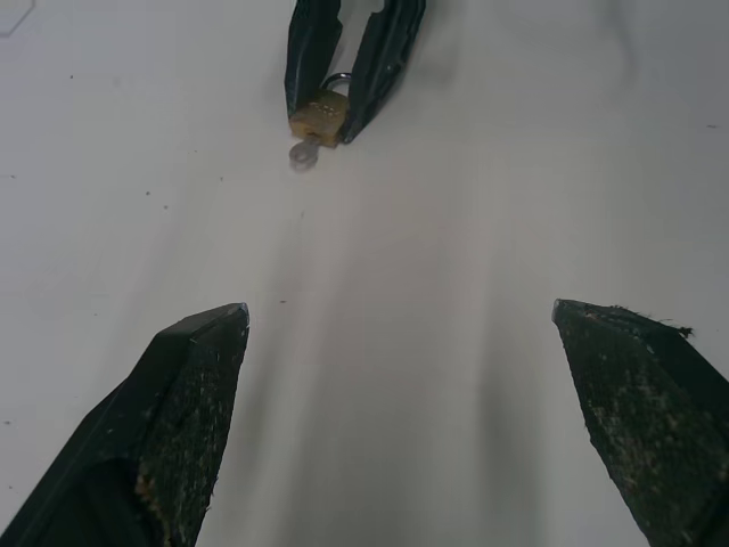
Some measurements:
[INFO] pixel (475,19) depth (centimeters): 23
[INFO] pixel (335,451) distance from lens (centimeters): 15
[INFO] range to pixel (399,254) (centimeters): 18
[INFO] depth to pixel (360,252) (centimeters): 19
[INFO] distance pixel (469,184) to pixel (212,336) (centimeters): 14
